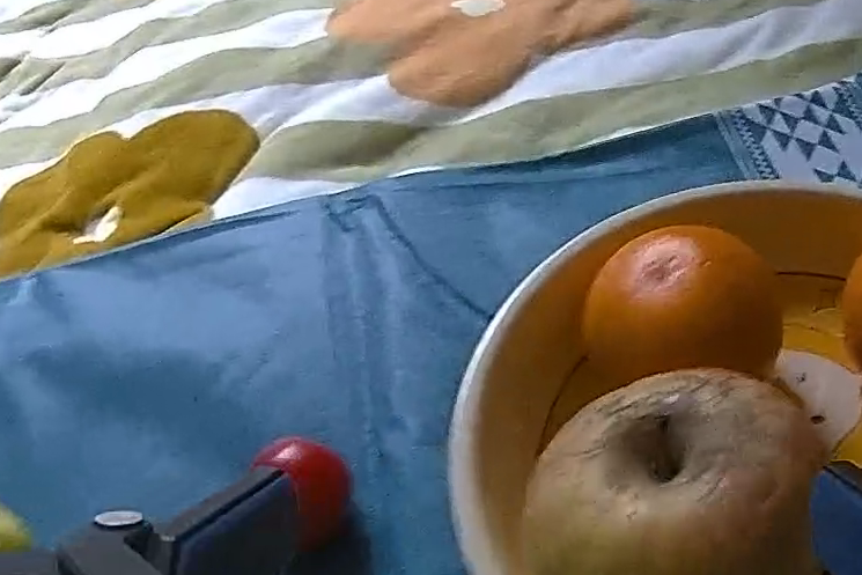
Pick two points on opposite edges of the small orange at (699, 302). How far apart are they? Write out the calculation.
Actual span ≈ 5.7 cm
Endpoints: (583, 309), (779, 298)
Span in the image = √((779 - 583)² + (309 - 298)²) = 196 px
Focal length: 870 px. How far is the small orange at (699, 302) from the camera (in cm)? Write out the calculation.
Distance = focal length · actual span / span in the image = 870 · 5.7 / 196 = 25.3 cm
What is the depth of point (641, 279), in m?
0.244
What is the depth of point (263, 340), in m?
0.297
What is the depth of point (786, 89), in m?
0.696
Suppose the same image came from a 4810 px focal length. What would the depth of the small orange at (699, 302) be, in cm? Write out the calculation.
Distance = focal length · actual span / span in the image = 4810 · 5.7 / 196 = 139.9 cm
